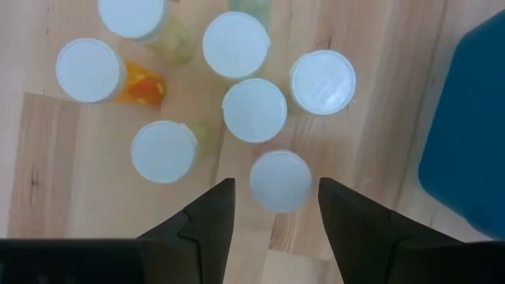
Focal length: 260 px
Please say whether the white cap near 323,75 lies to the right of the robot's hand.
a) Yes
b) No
a
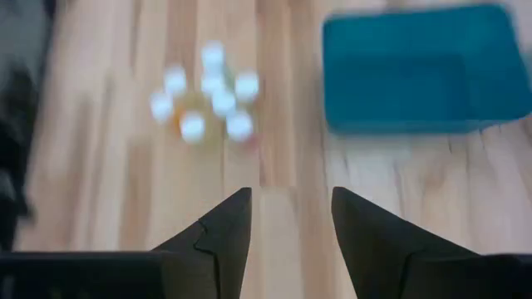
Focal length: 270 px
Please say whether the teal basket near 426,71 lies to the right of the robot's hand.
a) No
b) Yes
b
